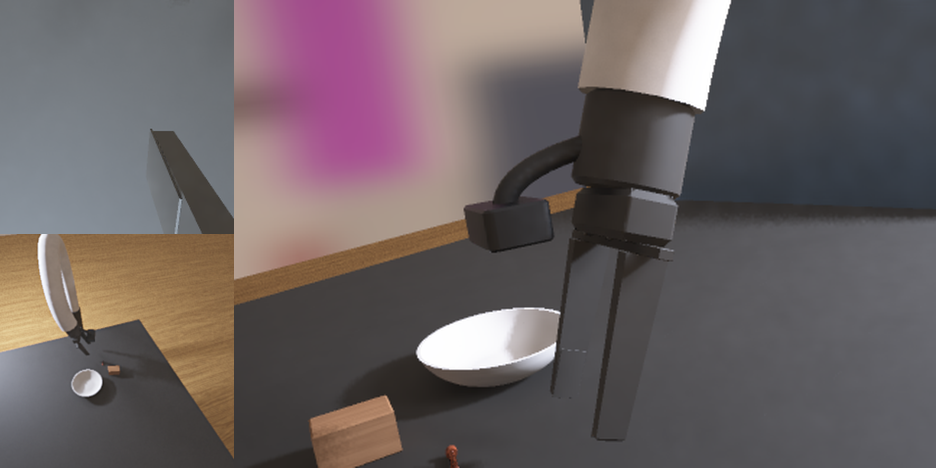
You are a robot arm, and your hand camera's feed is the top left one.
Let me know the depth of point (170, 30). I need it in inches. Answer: 5.9
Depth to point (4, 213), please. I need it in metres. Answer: 0.154
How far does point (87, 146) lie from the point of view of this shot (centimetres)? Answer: 15.2
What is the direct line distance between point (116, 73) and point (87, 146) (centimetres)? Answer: 3.4
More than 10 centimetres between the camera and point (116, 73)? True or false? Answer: True.
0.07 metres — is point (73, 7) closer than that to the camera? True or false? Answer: False.
